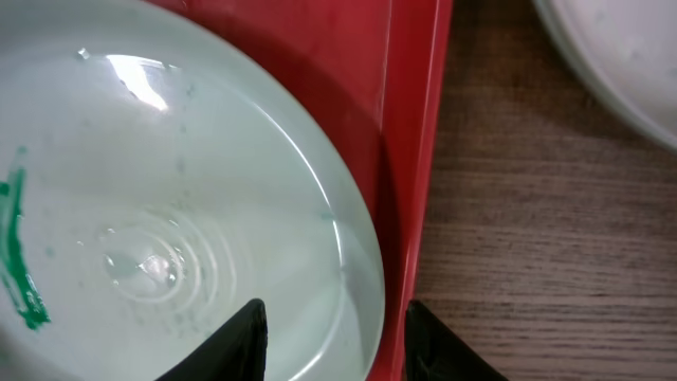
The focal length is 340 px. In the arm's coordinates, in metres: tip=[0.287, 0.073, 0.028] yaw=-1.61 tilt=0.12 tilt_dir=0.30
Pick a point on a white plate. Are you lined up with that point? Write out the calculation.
White plate: at (196, 213)
Where the gripper would land: (338, 257)
Offset right in the picture ≈ -0.053 m
Offset up in the picture ≈ 0.015 m
Picture right, in the arm's axes = (cos(yaw), sin(yaw)) = (cos(-1.61), sin(-1.61)) = (-0.039, -0.999)
Picture up, in the arm's axes = (-sin(yaw), cos(yaw)) = (0.999, -0.039)
Move = offset right × picture right + offset up × picture up = -0.053 × (-0.039, -0.999) + 0.015 × (0.999, -0.039) = (0.017, 0.052) m
Goal = tip + move = (0.287, 0.073) + (0.017, 0.052) = (0.304, 0.125) m
Distance to move = √(0.017² + 0.052²) = 0.055 m
Lined up (within 0.02 m)? 0.055 ≥ 0.02, so no
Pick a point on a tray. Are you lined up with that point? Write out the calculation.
Tray: at (351, 52)
Where the gripper would land: (338, 257)
Offset right in the picture ≈ 0.003 m
Offset up in the picture ≈ 0.070 m
Picture right, in the arm's axes = (cos(yaw), sin(yaw)) = (cos(-1.61), sin(-1.61)) = (-0.039, -0.999)
Picture up, in the arm's axes = (-sin(yaw), cos(yaw)) = (0.999, -0.039)
Move = offset right × picture right + offset up × picture up = 0.003 × (-0.039, -0.999) + 0.070 × (0.999, -0.039) = (0.070, -0.006) m
Goal = tip + move = (0.287, 0.073) + (0.070, -0.006) = (0.357, 0.067) m
Distance to move = √(0.070² + (-0.006)²) = 0.070 m
Lined up (within 0.02 m)? 0.070 ≥ 0.02, so no
